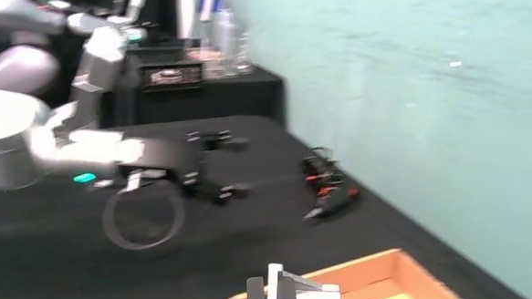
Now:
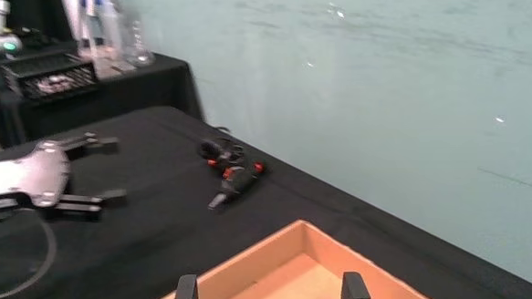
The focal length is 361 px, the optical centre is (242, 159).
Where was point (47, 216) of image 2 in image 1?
[183, 192]
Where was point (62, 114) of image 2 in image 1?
[167, 104]
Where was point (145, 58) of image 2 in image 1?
[246, 67]
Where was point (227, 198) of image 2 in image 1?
[321, 213]
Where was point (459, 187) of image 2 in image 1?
out of view
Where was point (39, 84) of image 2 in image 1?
[153, 74]
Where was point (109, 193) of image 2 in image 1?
[240, 185]
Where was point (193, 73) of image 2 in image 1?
[288, 89]
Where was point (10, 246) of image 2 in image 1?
[135, 209]
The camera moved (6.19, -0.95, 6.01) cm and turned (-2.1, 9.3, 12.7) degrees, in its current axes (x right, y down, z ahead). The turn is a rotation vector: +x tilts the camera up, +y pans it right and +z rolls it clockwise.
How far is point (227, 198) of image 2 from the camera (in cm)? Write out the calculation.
In image 1: (321, 213)
Lens distortion: small
Without the rotation = (321, 213) rotated by (2.1, -9.3, -12.7) degrees = (270, 187)
Disparity in x = 270 − 227 = 43 px
Pixels from centre = 270 − 242 = 28 px
Depth = (focal length × move right − pixels from centre × move ahead) / disparity = (361 × 6.19 − 28 × 6.01) / 43 = (2234.59 − 168.28) / 43 = 2066.31 / 43 = 48.1 cm
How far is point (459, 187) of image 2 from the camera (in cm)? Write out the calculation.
In image 1: out of view, so can't triangulate
Depth by eye ≈ 63.1 cm
